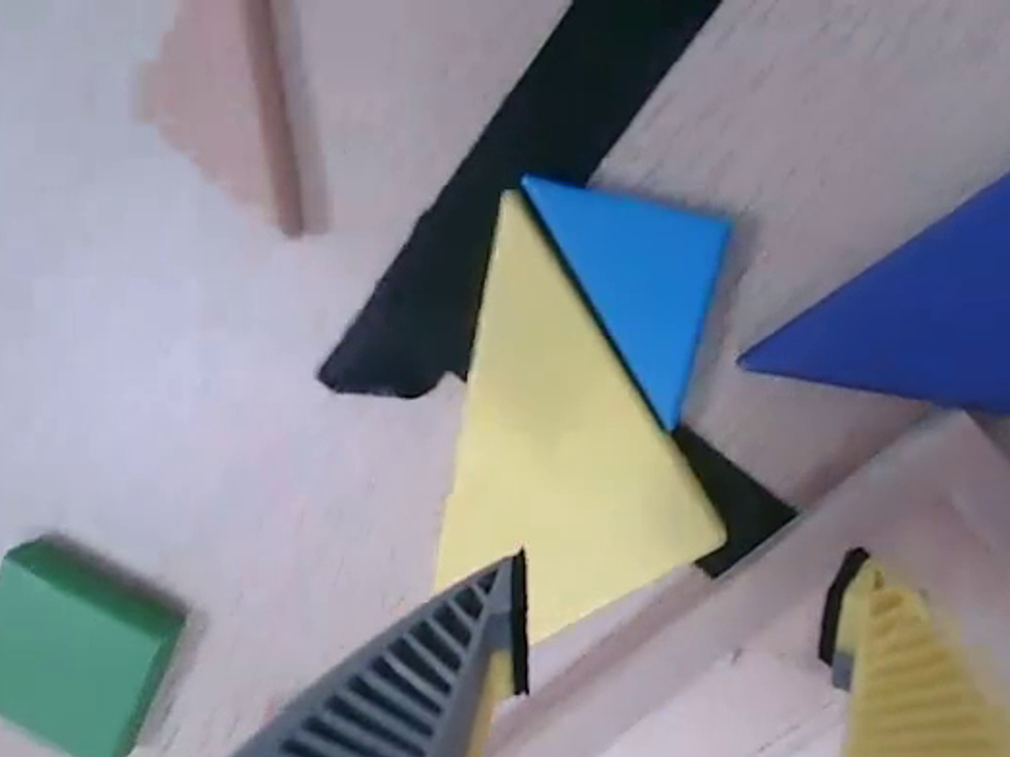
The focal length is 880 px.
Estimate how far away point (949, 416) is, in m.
0.137
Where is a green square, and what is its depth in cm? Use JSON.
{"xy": [72, 651], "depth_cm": 16.5}
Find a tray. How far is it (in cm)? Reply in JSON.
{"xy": [788, 580], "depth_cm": 14.5}
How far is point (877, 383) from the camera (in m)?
0.135
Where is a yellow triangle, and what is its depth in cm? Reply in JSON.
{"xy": [555, 456], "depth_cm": 14.6}
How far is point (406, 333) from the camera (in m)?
0.149
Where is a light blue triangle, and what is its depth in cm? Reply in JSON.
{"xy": [642, 286], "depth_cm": 13.5}
